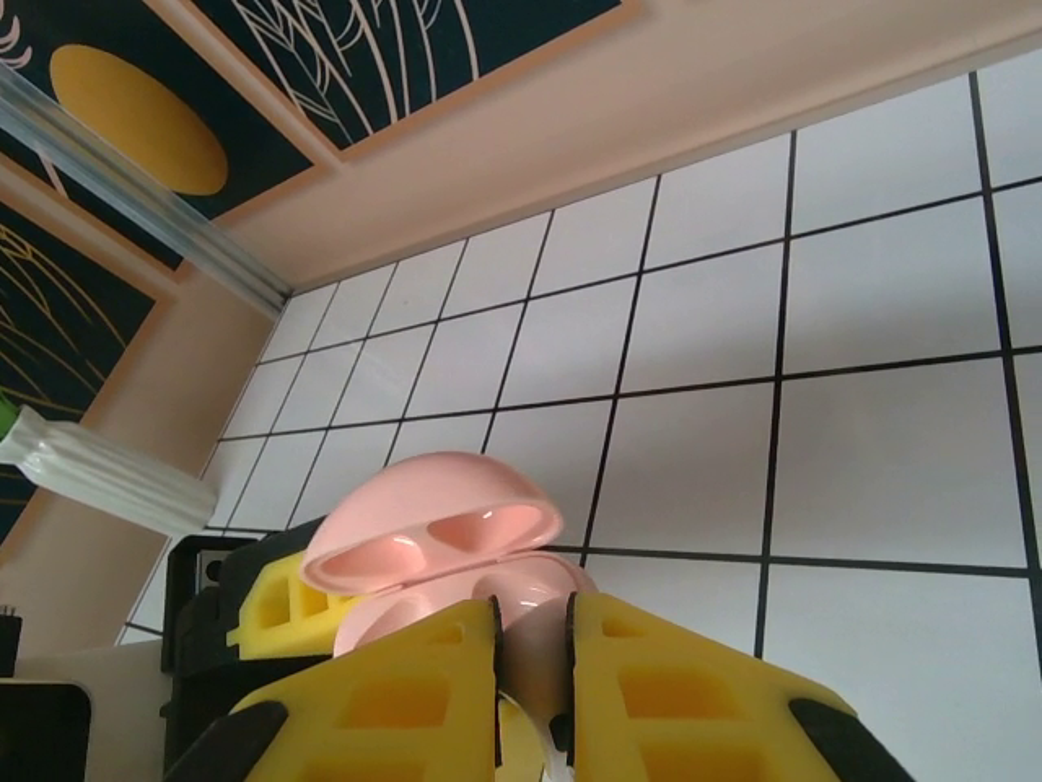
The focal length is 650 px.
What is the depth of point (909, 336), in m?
0.314
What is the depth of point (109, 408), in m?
0.699
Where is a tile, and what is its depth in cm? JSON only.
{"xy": [896, 460], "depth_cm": 28.9}
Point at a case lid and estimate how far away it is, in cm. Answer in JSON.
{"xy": [446, 512], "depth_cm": 10.4}
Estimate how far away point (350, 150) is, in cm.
61.5
